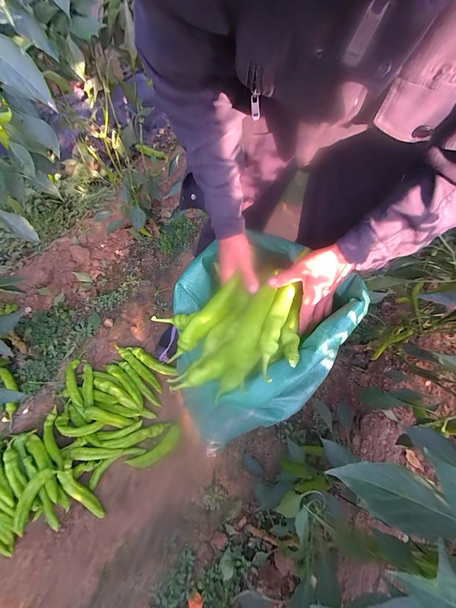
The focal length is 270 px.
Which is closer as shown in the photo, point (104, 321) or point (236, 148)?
point (236, 148)

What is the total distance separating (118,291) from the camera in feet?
3.761

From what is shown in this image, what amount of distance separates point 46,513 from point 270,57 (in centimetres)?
111.9

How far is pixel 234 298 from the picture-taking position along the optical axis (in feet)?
1.717

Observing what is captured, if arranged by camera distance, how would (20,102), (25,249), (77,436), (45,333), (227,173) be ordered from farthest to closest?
(25,249)
(45,333)
(77,436)
(20,102)
(227,173)

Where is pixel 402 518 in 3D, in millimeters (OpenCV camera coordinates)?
(192, 236, 297)

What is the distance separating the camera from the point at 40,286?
3.473 feet

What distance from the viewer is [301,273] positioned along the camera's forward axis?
0.479 metres

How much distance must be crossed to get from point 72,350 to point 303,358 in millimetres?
907

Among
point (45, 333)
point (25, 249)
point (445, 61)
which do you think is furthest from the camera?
point (25, 249)

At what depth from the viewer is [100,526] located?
80.8 centimetres

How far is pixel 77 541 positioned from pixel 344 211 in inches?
44.80

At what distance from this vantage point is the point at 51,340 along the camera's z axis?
101.5cm

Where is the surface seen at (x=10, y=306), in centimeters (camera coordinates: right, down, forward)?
(-79.6, 1.1, 99.6)

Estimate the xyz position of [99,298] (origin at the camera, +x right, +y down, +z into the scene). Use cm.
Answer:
(-52.7, -2.3, 111.8)

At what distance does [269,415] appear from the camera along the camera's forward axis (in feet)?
1.699

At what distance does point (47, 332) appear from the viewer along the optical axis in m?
1.020

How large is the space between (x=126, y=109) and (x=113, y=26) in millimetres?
958

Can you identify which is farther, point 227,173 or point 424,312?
point 424,312

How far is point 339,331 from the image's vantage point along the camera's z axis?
451 mm

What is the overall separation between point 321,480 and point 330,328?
1.616 ft

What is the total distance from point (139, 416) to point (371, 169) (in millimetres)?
951

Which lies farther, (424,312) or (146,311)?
(146,311)
